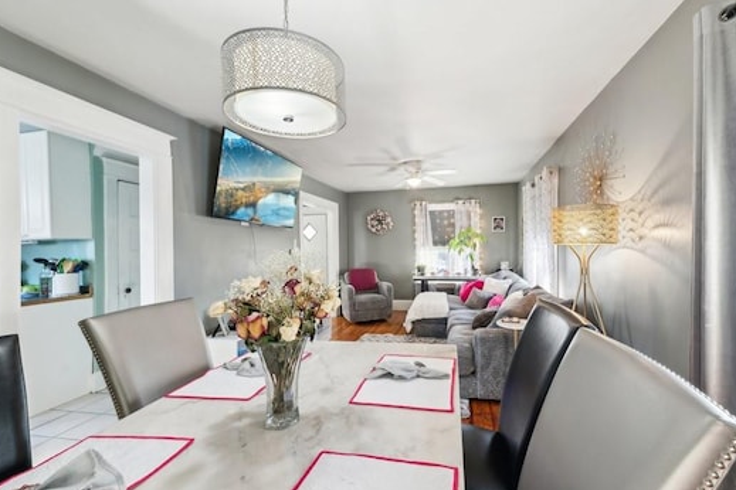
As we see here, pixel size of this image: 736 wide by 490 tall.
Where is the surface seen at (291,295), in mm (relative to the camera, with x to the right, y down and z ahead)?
(-219, 152, 1012)

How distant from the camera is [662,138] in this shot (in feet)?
5.19

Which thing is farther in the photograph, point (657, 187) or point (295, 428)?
point (657, 187)

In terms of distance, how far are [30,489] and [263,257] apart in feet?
11.2

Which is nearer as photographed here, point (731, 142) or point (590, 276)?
point (731, 142)

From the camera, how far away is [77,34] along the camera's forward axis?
6.24 ft

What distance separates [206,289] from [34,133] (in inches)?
75.2

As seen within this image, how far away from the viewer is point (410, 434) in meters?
0.92

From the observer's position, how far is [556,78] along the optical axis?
7.02 feet

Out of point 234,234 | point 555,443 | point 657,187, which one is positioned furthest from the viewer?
point 234,234

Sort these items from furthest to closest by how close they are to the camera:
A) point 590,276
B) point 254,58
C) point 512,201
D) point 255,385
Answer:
point 512,201 → point 590,276 → point 255,385 → point 254,58

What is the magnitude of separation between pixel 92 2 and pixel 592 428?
2.44m

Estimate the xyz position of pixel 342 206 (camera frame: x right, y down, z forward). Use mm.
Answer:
(-452, -751, 6702)

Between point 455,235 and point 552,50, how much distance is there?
4567mm

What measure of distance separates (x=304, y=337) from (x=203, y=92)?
2219 mm

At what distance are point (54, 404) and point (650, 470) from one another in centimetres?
395

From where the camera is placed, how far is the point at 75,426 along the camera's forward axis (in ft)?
8.61

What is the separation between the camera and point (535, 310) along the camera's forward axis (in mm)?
1286

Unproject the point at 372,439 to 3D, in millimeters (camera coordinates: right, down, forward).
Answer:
(17, 543, 912)

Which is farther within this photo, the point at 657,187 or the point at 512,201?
the point at 512,201

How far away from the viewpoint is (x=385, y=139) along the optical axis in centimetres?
344

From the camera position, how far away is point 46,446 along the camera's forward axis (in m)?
2.33

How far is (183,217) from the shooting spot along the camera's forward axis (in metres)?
2.95
